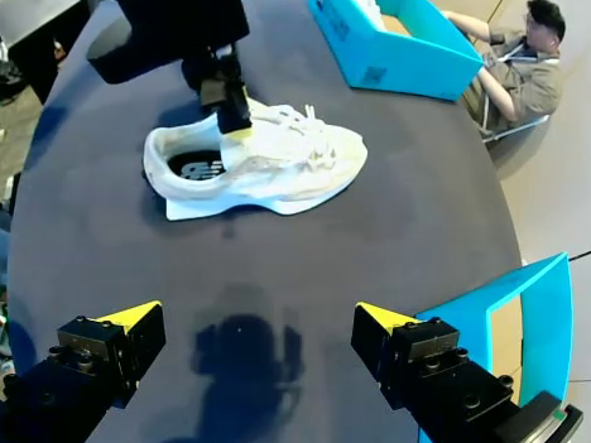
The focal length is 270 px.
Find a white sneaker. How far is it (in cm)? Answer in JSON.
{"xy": [293, 162], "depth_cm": 28.3}
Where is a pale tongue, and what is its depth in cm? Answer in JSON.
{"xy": [270, 140], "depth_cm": 28.5}
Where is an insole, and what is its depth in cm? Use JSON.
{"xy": [200, 164], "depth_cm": 32.6}
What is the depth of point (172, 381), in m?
0.272
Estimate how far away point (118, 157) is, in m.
0.373
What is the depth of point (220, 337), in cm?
29.7
